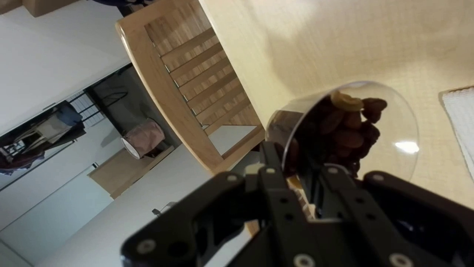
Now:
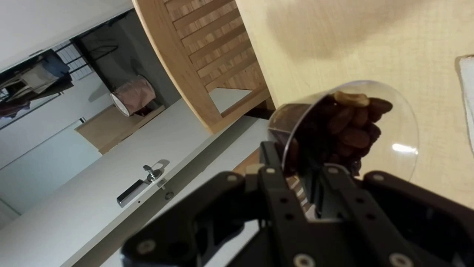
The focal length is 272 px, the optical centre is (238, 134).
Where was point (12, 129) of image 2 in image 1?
[27, 179]
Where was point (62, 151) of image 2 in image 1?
[75, 197]
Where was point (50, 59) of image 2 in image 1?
[64, 110]
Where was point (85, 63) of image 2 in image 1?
[97, 110]
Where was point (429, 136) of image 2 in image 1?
[429, 170]
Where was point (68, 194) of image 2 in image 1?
[79, 243]
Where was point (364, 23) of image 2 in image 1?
[345, 65]
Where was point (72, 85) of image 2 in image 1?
[84, 132]
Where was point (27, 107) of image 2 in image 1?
[42, 157]
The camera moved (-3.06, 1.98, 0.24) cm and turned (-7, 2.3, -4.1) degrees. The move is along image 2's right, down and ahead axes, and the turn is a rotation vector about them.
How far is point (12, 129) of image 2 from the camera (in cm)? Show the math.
In image 1: (27, 179)
Lens distortion: small
With the camera's turn undone = (27, 179) rotated by (7, -2.3, 4.1) degrees = (9, 130)
Disparity in x = 9 - 12 = -3 px, too small to triangulate
Estimated depth ≈ 383.8 cm
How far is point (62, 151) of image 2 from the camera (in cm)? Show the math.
In image 1: (75, 197)
Lens distortion: small
With the camera's turn undone = (75, 197) rotated by (7, -2.3, 4.1) degrees = (60, 152)
Disparity in x = 60 - 62 = -2 px, too small to triangulate
Estimated depth ≈ 428.9 cm
